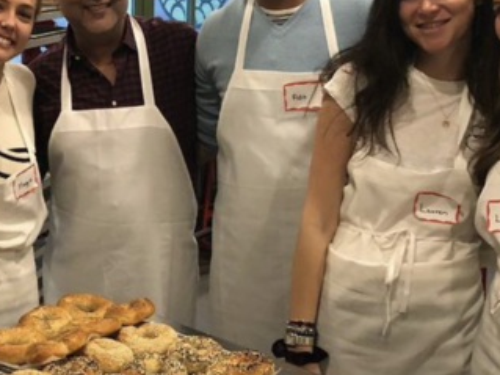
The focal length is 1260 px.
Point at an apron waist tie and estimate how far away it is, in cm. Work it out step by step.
Location: (397, 275)
Opposite edges: (387, 334), (402, 233)
Apparent span = sqrt((402 - 387)^2 + (334 - 233)^2) = 102 px
True span ≈ 16.5 cm
Distance from the camera = focal length * true span / apparent span = 1260 * 16.5 / 102 = 203.8 cm
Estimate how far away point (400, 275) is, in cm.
202.0
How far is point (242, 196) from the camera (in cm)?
239.0
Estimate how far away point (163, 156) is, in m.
2.409
